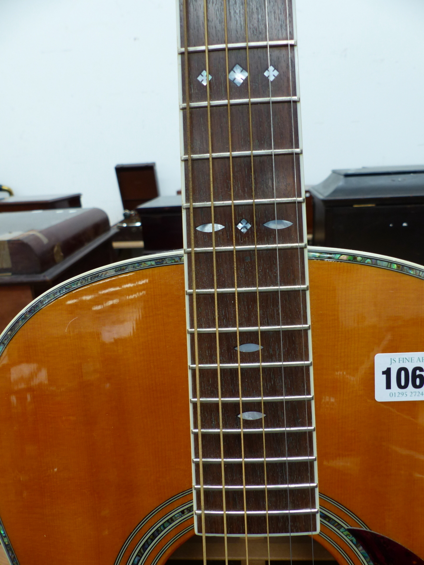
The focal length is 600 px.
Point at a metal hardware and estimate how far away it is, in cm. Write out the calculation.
Location: (255, 430)
Edges: (191, 431), (314, 429)
Apparent size = sqrt((314 - 191)**2 + (431 - 429)**2) = 123 px
Physical size ~ 5.6 cm
Depth = focal length * physical size / apparent size = 600 * 5.6 / 123 = 27.3 cm
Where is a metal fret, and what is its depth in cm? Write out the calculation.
Location: (258, 512)
Edges: (195, 512), (317, 511)
Apparent size = sqrt((317 - 195)**2 + (512 - 511)**2) = 122 px
Physical size ~ 5.7 cm
Depth = focal length * physical size / apparent size = 600 * 5.7 / 122 = 28.0 cm
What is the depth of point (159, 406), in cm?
31.1
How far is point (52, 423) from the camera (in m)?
0.309
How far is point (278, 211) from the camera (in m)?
0.264
